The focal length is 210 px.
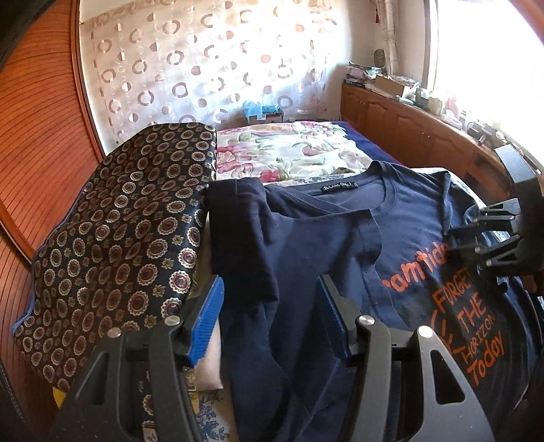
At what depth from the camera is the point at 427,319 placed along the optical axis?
0.473 ft

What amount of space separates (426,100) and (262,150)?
4.833 ft

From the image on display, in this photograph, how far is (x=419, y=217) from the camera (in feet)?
0.785

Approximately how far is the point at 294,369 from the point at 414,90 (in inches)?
78.04

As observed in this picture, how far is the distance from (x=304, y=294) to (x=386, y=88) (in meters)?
1.856

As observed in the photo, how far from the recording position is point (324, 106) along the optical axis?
1.842 metres

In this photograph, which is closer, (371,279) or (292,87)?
(371,279)

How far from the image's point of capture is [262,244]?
0.528ft

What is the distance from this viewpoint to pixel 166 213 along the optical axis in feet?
0.470

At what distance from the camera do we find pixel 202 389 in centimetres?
11.4

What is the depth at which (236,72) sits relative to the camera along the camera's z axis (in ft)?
4.742

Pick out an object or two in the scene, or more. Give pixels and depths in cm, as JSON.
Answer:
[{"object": "navy T-shirt", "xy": [401, 217], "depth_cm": 23.9}, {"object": "dark patterned cushion", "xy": [112, 238], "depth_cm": 13.3}, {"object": "floral bedspread", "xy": [289, 149], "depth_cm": 98.8}]

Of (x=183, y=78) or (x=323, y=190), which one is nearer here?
(x=323, y=190)

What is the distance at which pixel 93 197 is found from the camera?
0.172m

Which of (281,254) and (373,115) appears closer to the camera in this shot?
(281,254)

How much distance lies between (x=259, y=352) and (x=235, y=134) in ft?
3.904

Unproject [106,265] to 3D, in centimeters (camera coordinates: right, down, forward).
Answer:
(-12.7, 3.1, 12.2)

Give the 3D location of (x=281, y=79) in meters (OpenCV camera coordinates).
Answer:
(0.092, -1.337, 1.573)
